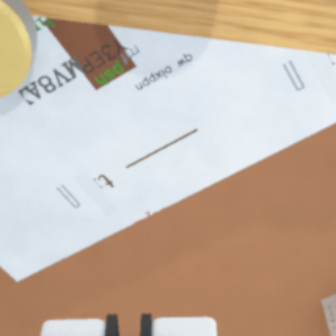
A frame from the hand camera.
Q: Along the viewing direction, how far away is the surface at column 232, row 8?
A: 1.6 ft
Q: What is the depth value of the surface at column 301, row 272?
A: 5.8 ft
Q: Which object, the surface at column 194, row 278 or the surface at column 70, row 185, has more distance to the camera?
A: the surface at column 194, row 278
